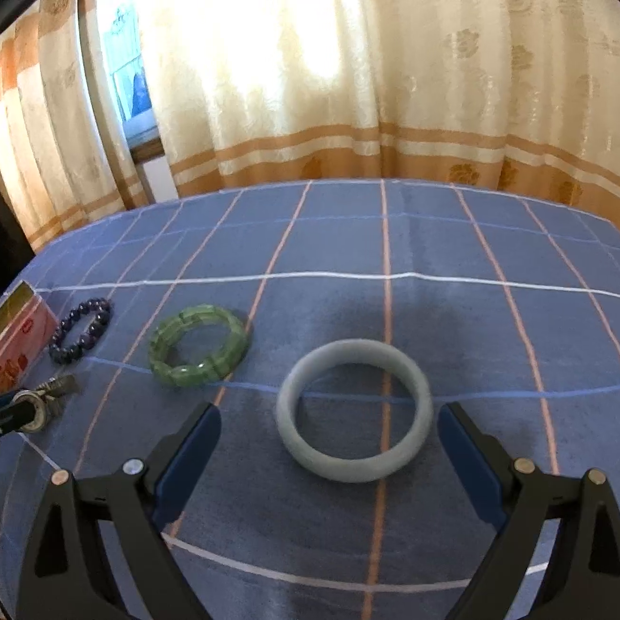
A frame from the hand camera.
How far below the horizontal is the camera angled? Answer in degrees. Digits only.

44

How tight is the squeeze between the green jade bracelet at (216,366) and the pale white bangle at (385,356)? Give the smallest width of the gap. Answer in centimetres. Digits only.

3.8

